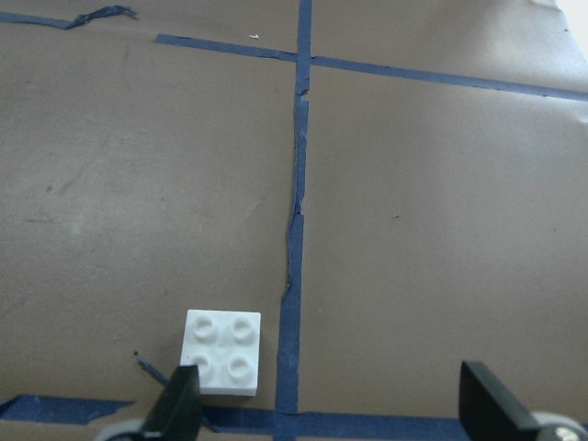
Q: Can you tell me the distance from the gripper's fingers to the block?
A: 47 mm
